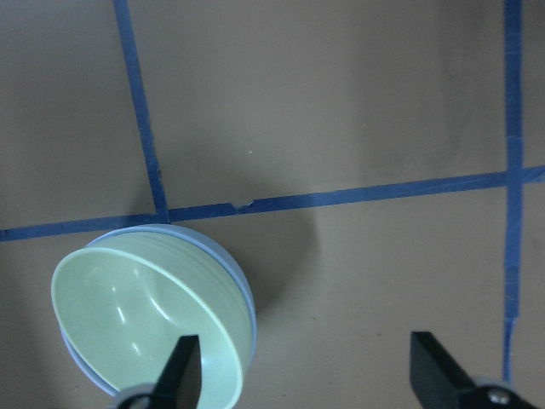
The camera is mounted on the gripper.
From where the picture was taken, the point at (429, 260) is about 27.8 cm away.
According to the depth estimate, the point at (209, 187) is 28.8 cm from the camera.
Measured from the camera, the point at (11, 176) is 31.0 cm away.
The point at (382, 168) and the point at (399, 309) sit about 10.6 cm from each other.
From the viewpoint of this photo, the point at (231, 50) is 26.2 cm away.
